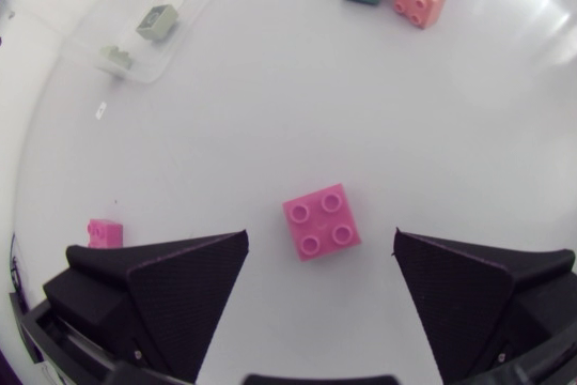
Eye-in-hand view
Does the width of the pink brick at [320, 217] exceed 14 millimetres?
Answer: yes
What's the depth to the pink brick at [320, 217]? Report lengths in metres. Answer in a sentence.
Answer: The pink brick at [320, 217] is at a depth of 0.116 metres.
